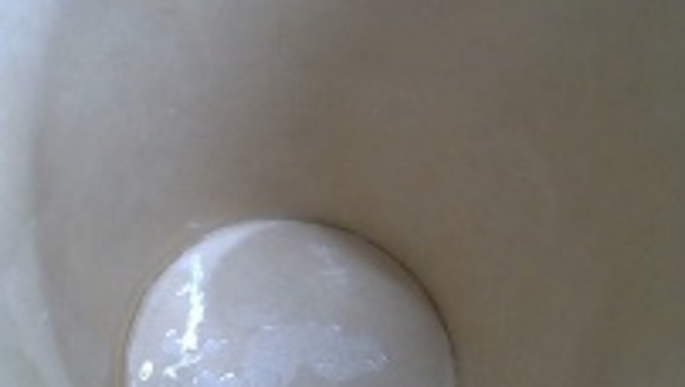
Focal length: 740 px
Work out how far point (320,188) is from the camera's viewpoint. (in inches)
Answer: 5.9 in
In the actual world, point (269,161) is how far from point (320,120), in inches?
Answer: 0.6 in
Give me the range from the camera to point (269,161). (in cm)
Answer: 14.6 cm
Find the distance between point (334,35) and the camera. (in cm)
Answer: 11.6 cm
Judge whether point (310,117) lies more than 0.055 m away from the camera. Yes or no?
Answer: Yes
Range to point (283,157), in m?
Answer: 0.146 m
